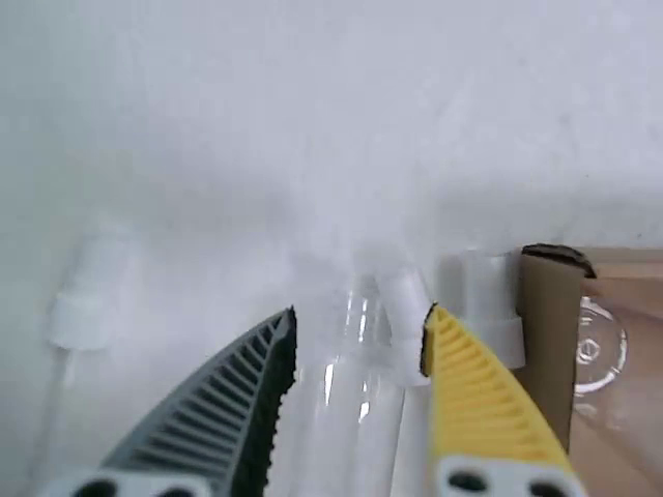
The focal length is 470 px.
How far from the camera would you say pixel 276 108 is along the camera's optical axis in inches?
6.90

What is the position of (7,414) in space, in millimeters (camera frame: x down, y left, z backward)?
(64, 126, -181)

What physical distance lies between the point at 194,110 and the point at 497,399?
0.143 meters

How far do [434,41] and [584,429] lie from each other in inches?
6.21

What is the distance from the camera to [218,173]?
177 millimetres

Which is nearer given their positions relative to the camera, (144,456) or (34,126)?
(144,456)

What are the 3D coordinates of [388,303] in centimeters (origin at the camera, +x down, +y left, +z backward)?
(2.1, -2.2, -17.9)

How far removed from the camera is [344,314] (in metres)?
0.178

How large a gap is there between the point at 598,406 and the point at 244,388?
0.486 feet

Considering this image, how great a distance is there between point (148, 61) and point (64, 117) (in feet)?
0.124

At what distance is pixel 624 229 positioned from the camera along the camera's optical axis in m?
0.177

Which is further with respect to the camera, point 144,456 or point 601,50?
point 601,50

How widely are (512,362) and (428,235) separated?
0.178ft

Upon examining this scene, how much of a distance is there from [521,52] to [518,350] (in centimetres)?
10.9

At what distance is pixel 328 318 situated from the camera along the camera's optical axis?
179 mm

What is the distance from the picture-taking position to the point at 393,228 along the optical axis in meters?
0.178

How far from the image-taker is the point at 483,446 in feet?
0.274

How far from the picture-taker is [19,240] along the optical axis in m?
0.178

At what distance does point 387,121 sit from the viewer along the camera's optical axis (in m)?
0.176

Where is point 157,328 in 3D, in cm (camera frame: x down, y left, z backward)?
(3.0, 6.7, -18.0)
